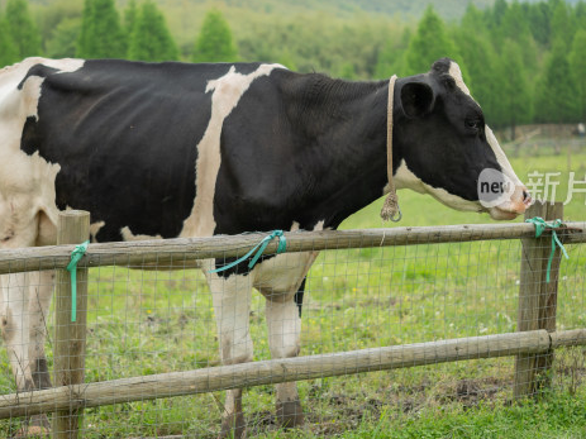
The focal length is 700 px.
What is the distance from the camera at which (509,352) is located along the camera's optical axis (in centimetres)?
499

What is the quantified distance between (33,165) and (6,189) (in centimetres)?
29

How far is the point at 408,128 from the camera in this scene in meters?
4.62

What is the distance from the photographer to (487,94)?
40.3m

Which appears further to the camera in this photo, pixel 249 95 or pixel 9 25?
pixel 9 25

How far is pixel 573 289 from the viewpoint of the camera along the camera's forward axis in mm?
7289

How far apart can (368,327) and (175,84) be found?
3246 mm

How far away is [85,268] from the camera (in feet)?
12.6

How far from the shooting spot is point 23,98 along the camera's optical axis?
5.02m

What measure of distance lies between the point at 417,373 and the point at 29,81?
3.79 metres

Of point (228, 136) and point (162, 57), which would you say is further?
point (162, 57)

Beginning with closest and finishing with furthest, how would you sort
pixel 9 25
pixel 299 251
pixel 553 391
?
1. pixel 299 251
2. pixel 553 391
3. pixel 9 25

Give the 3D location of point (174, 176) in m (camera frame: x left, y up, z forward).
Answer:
(0.81, 0.29, 4.73)

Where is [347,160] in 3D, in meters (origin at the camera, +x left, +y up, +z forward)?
(-0.36, 0.40, 4.69)

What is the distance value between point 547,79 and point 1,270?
40.9m

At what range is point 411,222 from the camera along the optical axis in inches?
577

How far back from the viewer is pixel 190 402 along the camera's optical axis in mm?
5010

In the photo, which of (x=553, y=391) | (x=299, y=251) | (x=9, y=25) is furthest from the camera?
(x=9, y=25)

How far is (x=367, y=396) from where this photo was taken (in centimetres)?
532

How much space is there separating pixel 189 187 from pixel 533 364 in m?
2.78

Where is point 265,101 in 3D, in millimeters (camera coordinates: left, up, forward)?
(192, 806, 4762)

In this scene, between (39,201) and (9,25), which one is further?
(9,25)

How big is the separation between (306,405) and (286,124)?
6.78 ft
